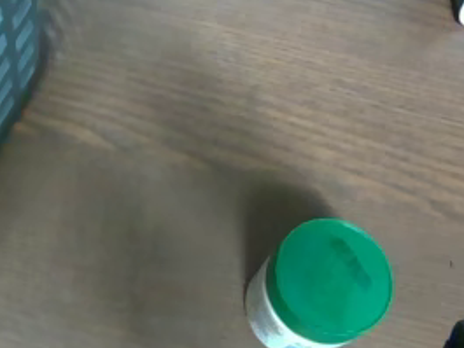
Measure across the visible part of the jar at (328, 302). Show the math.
Actual span ≈ 6.2 cm
Edge pixels: (275, 249), (361, 335)
Span in pixels = √((361 − 275)² + (335 − 249)²) = 122 px
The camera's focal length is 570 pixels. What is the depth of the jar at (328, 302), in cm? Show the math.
Depth = focal length × actual span ÷ span in pixels = 570 × 6.2 ÷ 122 = 29.0 cm
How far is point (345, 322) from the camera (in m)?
0.301
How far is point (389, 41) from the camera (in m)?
0.501
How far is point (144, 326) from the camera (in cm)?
37.3
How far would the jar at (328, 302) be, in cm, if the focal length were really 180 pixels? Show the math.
Depth = focal length × actual span ÷ span in pixels = 180 × 6.2 ÷ 122 = 9.1 cm
